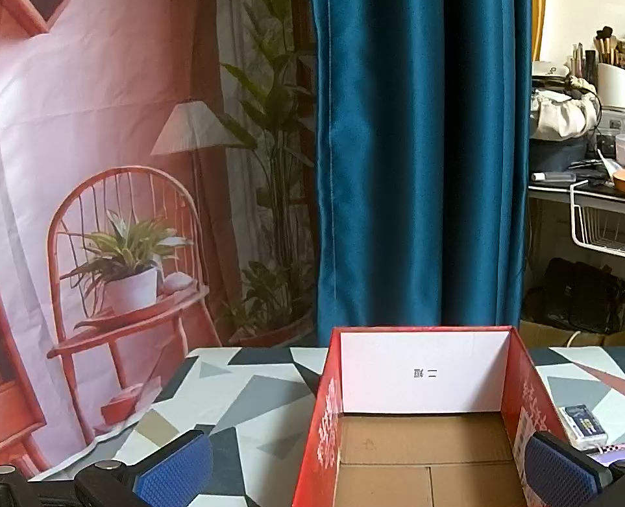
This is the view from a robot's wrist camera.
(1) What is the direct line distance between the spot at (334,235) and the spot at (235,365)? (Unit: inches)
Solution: 10.6 in
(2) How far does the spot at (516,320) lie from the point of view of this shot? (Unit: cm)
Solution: 96.5 cm
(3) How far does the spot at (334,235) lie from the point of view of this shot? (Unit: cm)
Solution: 76.1 cm
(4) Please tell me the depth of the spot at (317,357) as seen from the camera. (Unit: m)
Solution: 0.796 m
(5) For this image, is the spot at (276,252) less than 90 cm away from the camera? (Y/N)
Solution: N
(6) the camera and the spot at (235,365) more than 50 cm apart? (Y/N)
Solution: Y
